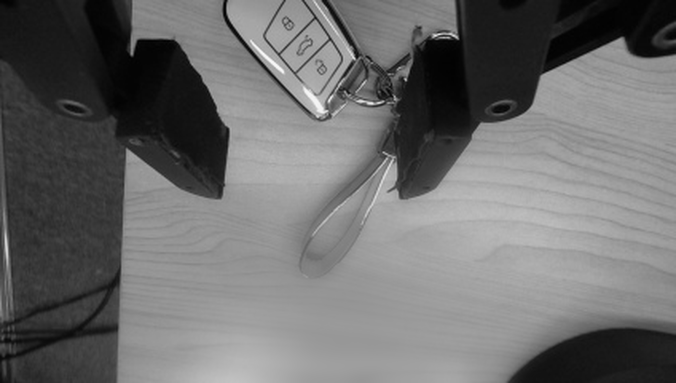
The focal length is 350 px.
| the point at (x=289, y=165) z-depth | 179 millimeters |
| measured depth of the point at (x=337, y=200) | 182 millimeters |
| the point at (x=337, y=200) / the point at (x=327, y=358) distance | 103 millimeters |
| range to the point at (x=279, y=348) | 210 millimeters |
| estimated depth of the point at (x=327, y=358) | 213 millimeters |
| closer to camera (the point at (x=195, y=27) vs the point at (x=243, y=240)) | the point at (x=195, y=27) |
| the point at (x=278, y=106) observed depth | 170 millimeters |
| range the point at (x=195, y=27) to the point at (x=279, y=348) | 181 millimeters |
